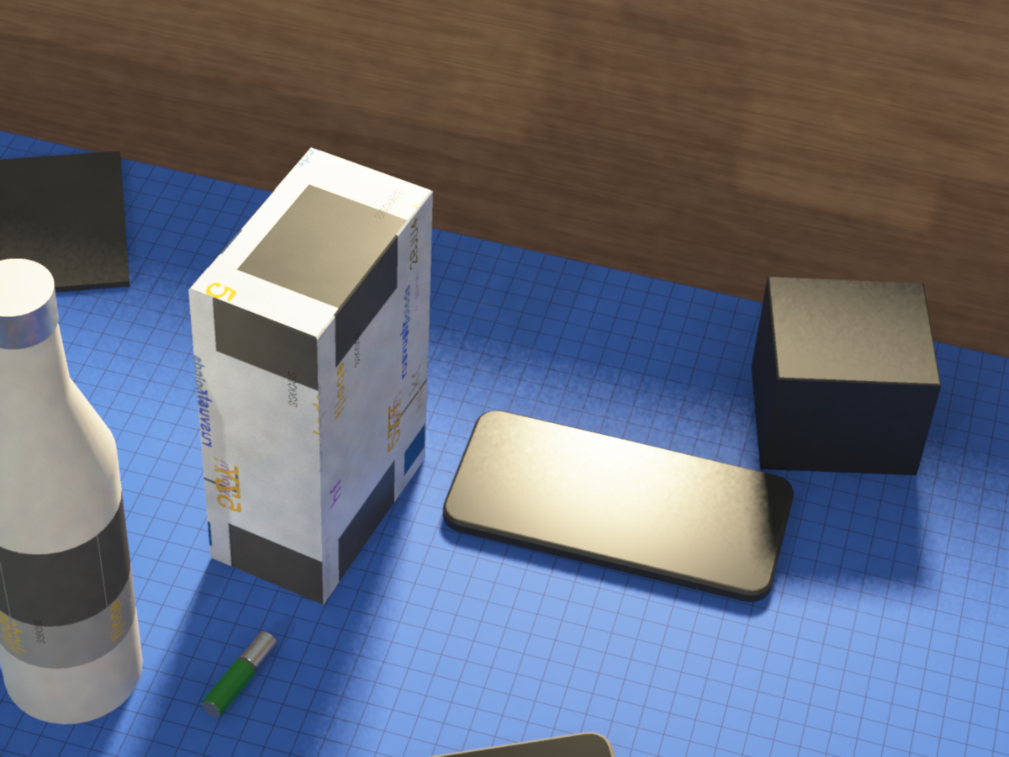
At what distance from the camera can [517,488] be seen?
103.8 cm

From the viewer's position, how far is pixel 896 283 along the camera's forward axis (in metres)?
1.065

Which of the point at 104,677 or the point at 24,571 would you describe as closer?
the point at 24,571

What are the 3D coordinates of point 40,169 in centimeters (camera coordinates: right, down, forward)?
(-24.9, -11.2, 118.4)

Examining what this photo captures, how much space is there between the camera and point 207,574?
1.005 m

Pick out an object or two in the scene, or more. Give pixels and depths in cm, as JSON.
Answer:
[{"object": "battery", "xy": [239, 674], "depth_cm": 95.5}, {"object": "box", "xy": [314, 371], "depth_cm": 88.6}]

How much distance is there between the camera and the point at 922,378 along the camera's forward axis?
1022 millimetres

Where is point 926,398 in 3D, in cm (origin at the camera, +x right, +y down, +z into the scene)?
(19.6, 0.9, 102.6)

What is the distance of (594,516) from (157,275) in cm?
27.3

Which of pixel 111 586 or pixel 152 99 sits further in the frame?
pixel 152 99

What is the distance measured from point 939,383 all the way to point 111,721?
0.404m

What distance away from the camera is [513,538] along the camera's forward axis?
1019 millimetres

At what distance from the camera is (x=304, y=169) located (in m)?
0.940

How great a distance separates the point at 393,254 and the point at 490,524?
0.163 meters

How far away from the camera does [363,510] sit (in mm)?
1001

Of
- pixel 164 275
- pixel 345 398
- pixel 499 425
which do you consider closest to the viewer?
pixel 345 398

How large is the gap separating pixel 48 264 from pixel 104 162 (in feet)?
0.272

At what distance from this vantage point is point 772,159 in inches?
51.57
